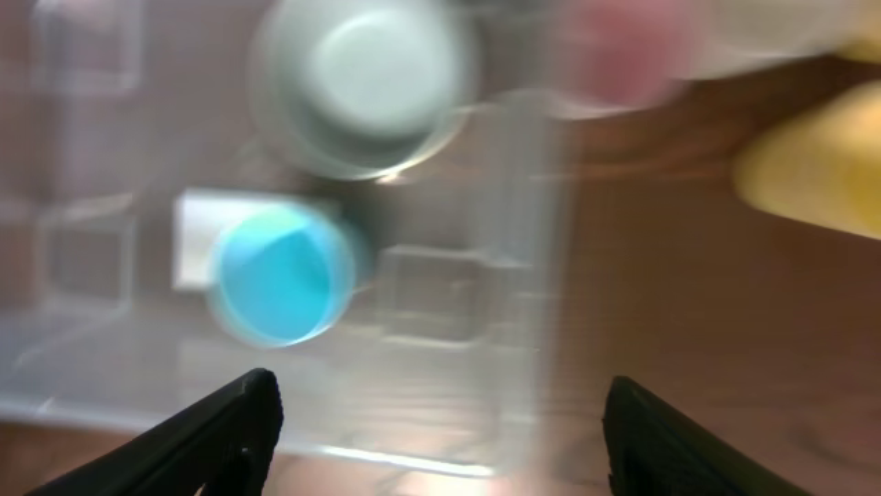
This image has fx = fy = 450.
In this photo, which way must the container at (410, 386) travel vertically to reach the blue cup: up or down? Return JSON.
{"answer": "up"}
Left or right in the image: which way should the blue cup be moved to line up with the gripper? Return JSON.
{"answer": "right"}
Would a 9 cm forward shift leave the gripper's fingertips short of the container at (410, 386)? Return JSON.
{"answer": true}
right or left: which way should the container at (410, 386) be moved, in this photo, to come into line with the gripper? Return JSON.
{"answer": "right"}
